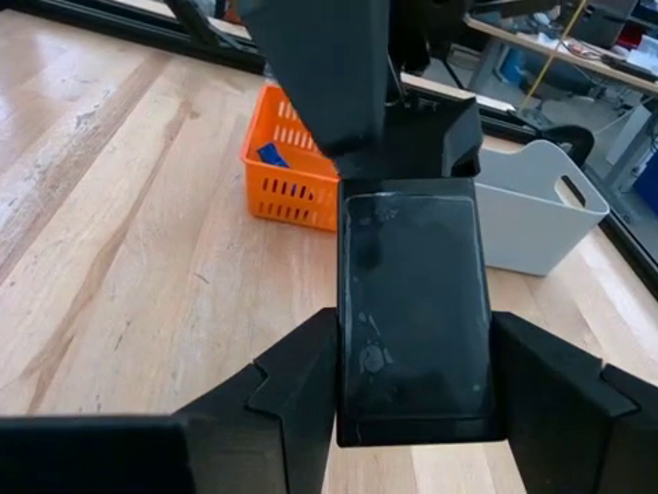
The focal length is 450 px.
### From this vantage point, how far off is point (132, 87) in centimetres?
46.7 cm

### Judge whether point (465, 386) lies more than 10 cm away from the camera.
nope

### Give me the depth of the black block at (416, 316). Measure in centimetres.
9.3 cm

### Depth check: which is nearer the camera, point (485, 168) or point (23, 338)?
point (23, 338)

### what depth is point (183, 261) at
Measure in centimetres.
30.5 cm

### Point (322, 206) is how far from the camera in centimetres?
34.4 cm

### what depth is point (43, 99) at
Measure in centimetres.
40.8 cm

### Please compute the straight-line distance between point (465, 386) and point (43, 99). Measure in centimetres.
45.2 cm

